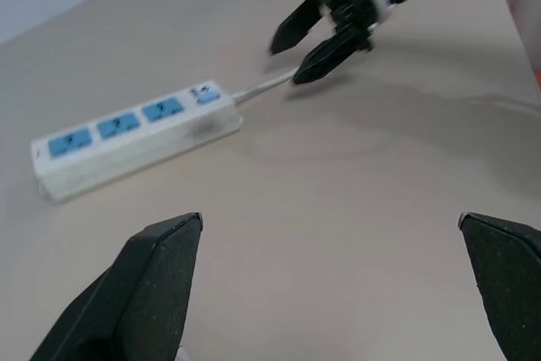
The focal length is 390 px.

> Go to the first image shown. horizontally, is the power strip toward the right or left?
left
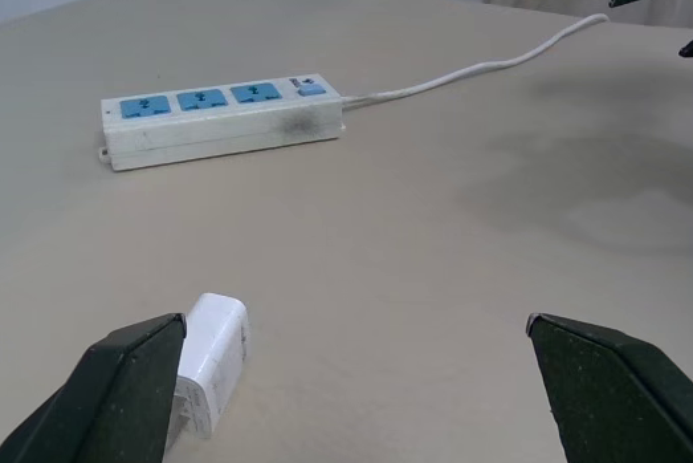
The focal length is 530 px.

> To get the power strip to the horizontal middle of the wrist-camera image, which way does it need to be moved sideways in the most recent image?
right
